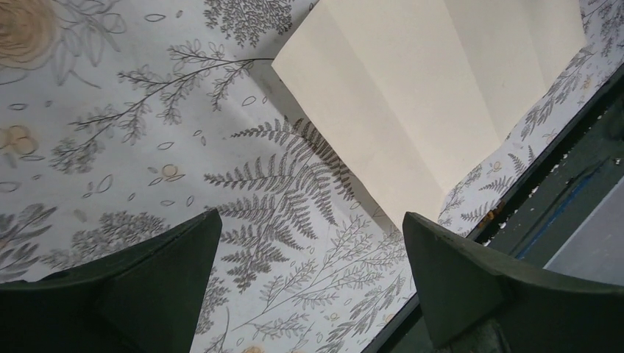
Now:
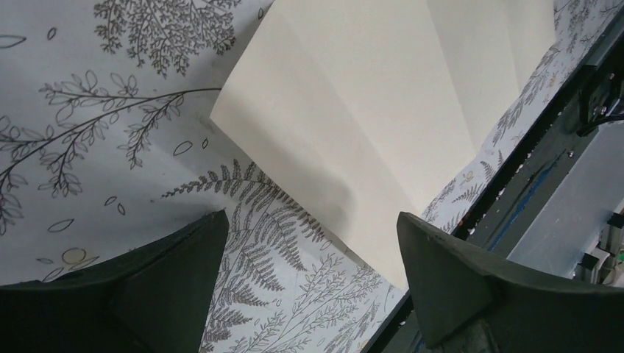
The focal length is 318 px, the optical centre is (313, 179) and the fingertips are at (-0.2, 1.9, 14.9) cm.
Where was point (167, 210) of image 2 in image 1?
[233, 148]
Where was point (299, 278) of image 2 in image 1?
[331, 231]
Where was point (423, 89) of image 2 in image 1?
[444, 77]
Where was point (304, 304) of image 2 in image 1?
[334, 258]
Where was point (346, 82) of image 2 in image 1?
[376, 64]
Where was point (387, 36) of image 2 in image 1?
[411, 29]
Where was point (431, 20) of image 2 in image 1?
[450, 19]
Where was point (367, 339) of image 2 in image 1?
[392, 313]
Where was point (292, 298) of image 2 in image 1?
[324, 250]
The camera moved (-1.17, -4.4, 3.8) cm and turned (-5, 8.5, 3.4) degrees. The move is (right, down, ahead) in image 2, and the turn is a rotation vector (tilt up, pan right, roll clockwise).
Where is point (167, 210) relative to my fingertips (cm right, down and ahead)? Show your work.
Same point in image 1: (233, 148)
Lens distortion: small
Without the rotation = (233, 148) rotated by (5, -8.5, -3.4) degrees = (176, 124)
Disparity in y = 124 − 210 = -86 px
Pixels from centre = 124 − 179 = -55 px
Depth = (focal length × move down − pixels from centre × move ahead) / disparity = (318 × (-4.4) − (-55) × 3.8) / (-86) = (-1399.2 − (-209)) / (-86) = -1190.2 / (-86) = 13.8 cm
Right of the camera = (x − centre x) × depth / focal length = (167 − 313) × 13.8 / 318 = -6.3 cm
Down from the camera = (y − centre y) × depth / focal length = (210 − 179) × 13.8 / 318 = 1.3 cm
From the fingertips = (right, down, depth) − fingertips = (-6.3, 1.3, 13.8) − (-0.2, 1.9, 14.9) = (-6.1, -0.6, -1.1) cm
Between the fingers? no
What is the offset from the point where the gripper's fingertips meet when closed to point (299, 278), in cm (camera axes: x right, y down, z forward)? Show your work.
Same point in image 1: (331, 231)
Lens distortion: small
Without the rotation = (331, 231) rotated by (5, -8.5, -3.4) degrees = (286, 203)
Disparity in y = 203 − 278 = -75 px
Pixels from centre = 203 − 179 = 24 px
Depth = (focal length × move down − pixels from centre × move ahead) / disparity = (318 × (-4.4) − 24 × 3.8) / (-75) = (-1399.2 − 91.2) / (-75) = -1490.4 / (-75) = 19.9 cm
Right of the camera = (x − centre x) × depth / focal length = (299 − 313) × 19.9 / 318 = -0.9 cm
Down from the camera = (y − centre y) × depth / focal length = (278 − 179) × 19.9 / 318 = 6.2 cm
From the fingertips = (right, down, depth) − fingertips = (-0.9, 6.2, 19.9) − (-0.2, 1.9, 14.9) = (-0.7, 4.3, 5.0) cm
Between the fingers? no
